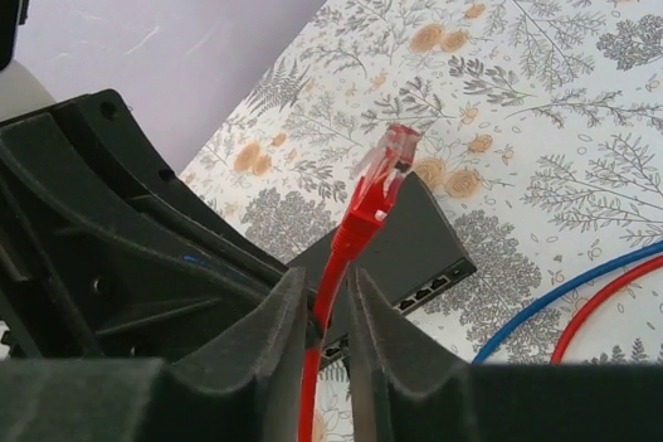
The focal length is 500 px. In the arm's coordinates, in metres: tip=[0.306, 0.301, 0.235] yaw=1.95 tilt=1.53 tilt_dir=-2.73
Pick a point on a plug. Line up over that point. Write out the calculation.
Plug: pixel (384, 173)
Spot straight below the gripper: (544, 431)
Gap right in the image ≈ 0.039 m (measured parallel to the ground, though from here the point appears left of the landing spot)
Gap up in the image ≈ 0.000 m
Image right, in the arm's axes = (cos(yaw), sin(yaw)) = (cos(1.95), sin(1.95)) = (-0.370, 0.929)
Image up, in the arm's axes = (-sin(yaw), cos(yaw)) = (-0.929, -0.370)
Move = gap right · image right + gap up · image up = 0.039 · (-0.370, 0.929) + 0.000 · (-0.929, -0.370) = (-0.014, 0.036) m
Target = tip + move = (0.306, 0.301) + (-0.014, 0.036) = (0.292, 0.337) m
Distance to move = √((-0.014)² + 0.036²) = 0.039 m
Already lined up (within 0.02 m)? 0.039 ≥ 0.02, so no
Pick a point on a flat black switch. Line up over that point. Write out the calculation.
Flat black switch: pixel (413, 242)
Spot straight below the gripper: (544, 431)
Gap right in the image ≈ -0.057 m
Gap up in the image ≈ 0.140 m
Image right, in the arm's axes = (cos(yaw), sin(yaw)) = (cos(1.95), sin(1.95)) = (-0.370, 0.929)
Image up, in the arm's axes = (-sin(yaw), cos(yaw)) = (-0.929, -0.370)
Move = gap right · image right + gap up · image up = -0.057 · (-0.370, 0.929) + 0.140 · (-0.929, -0.370) = (-0.109, -0.105) m
Target = tip + move = (0.306, 0.301) + (-0.109, -0.105) = (0.197, 0.196) m
Distance to move = √((-0.109)² + (-0.105)²) = 0.151 m
Already lined up (within 0.02 m)? 0.151 ≥ 0.02, so no
